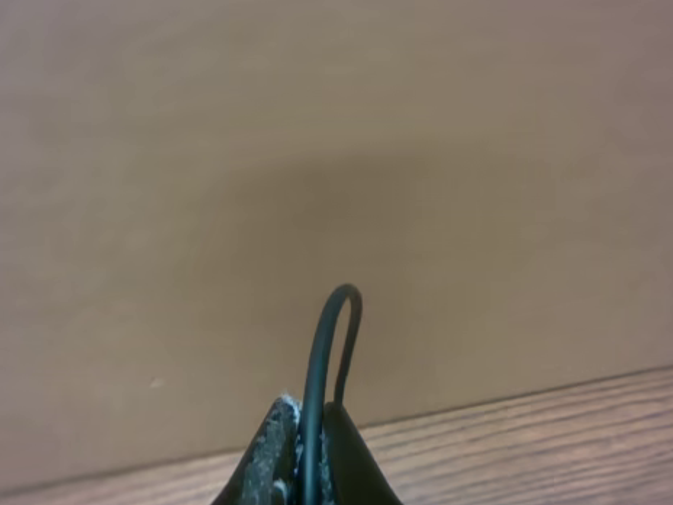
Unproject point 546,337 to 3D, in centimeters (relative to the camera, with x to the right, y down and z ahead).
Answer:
(14.8, 6.0, 33.8)

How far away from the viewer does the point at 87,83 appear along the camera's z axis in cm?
14.6

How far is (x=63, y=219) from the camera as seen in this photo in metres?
0.182

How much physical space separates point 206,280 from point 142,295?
3.1 cm

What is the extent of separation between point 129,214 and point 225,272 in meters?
0.054

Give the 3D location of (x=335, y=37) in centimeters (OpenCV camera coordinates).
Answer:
(0.0, -7.0, 15.2)

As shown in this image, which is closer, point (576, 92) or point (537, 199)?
point (576, 92)

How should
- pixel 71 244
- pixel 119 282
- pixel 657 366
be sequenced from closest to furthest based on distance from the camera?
pixel 71 244, pixel 119 282, pixel 657 366

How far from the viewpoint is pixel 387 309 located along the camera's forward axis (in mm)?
273

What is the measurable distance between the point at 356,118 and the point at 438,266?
107 millimetres

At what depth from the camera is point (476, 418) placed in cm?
37.6

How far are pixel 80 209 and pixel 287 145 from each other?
0.085 m

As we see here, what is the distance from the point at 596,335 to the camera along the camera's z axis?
352 mm

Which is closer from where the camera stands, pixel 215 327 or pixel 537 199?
pixel 537 199

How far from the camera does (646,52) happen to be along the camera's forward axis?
0.594 feet

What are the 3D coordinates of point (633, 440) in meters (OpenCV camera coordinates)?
(0.225, 0.143, 0.363)

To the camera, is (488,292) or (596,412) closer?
(488,292)

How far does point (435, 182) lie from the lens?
0.683 feet

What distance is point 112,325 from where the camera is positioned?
0.769ft

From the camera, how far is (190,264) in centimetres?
21.4

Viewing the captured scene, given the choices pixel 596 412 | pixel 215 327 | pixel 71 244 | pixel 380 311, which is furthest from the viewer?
pixel 596 412

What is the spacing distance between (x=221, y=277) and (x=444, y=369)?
18.9 cm

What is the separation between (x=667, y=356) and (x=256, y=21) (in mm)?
432
